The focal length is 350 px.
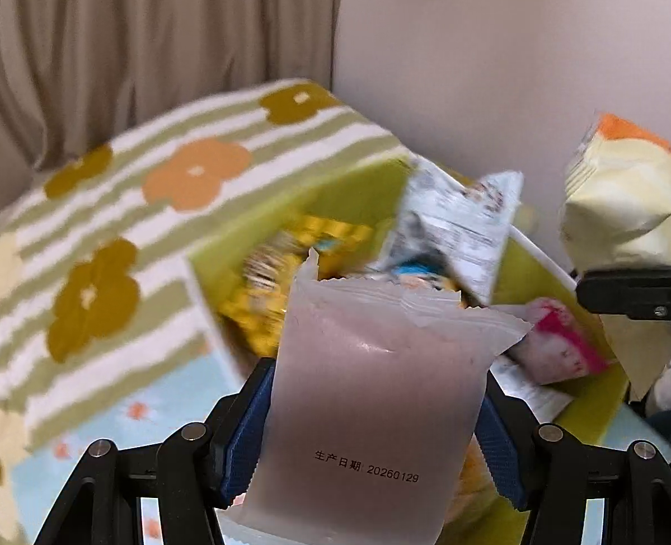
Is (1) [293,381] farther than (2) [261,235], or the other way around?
(2) [261,235]

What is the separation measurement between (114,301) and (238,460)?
66.4 cm

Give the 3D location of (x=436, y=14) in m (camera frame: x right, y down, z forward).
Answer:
(0.248, -0.695, 0.706)

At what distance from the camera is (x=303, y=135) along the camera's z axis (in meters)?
0.88

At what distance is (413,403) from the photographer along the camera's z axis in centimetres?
8.8

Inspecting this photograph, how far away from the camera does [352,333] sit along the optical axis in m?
0.10

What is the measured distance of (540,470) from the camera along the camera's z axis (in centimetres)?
5.8

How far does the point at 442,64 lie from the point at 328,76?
584 millimetres

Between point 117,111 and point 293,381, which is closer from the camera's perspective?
point 293,381

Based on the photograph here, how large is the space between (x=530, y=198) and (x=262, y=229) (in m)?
0.74

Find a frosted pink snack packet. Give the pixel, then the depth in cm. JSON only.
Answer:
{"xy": [373, 410], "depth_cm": 8.8}

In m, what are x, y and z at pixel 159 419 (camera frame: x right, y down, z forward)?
(-0.185, 0.149, 0.300)

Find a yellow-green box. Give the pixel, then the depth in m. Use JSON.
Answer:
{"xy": [228, 253], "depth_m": 0.277}

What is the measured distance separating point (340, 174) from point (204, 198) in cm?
53.4

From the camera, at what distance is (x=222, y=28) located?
96.1 centimetres

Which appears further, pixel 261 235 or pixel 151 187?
pixel 151 187

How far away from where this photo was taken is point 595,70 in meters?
0.45

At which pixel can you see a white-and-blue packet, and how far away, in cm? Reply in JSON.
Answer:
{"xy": [458, 226], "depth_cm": 24.9}

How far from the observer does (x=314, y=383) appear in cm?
9.1

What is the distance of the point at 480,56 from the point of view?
67.6 cm
